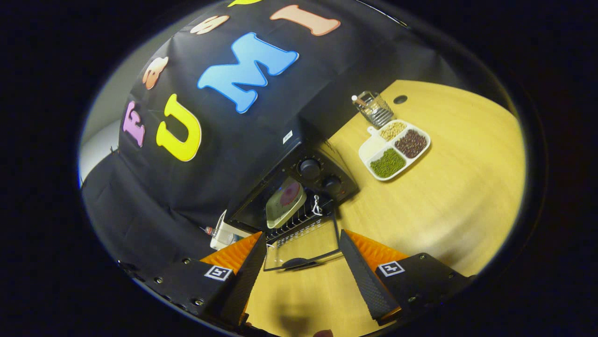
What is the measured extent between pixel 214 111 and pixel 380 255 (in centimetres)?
67.9

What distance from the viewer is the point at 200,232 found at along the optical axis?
2.600ft

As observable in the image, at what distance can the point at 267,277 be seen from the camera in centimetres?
34.7

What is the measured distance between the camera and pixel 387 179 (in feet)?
0.84

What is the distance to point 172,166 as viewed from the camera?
0.64 metres

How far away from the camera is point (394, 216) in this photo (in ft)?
0.69

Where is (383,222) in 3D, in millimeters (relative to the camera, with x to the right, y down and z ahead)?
(147, 100, 219)

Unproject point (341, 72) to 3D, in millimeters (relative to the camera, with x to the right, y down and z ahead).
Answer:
(154, -416, 421)

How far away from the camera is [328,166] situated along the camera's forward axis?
0.856 feet

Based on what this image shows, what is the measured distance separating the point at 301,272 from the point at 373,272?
0.966ft

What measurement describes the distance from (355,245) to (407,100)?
49.8cm

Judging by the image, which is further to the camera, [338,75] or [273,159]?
[338,75]

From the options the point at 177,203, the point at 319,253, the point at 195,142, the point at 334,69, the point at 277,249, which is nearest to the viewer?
the point at 319,253

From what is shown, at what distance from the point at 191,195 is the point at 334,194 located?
0.85 metres

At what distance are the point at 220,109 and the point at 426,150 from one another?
0.68 m

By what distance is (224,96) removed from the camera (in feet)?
1.50

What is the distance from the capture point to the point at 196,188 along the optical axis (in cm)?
72.1

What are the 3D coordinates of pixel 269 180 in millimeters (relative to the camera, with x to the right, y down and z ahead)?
(-56, 18, 269)

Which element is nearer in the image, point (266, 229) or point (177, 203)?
point (266, 229)

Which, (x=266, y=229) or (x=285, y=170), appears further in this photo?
(x=266, y=229)

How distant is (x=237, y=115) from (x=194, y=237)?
98.0 centimetres

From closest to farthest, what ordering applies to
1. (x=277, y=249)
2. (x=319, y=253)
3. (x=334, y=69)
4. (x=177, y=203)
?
(x=319, y=253), (x=277, y=249), (x=334, y=69), (x=177, y=203)

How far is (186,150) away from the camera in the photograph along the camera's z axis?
1.912ft
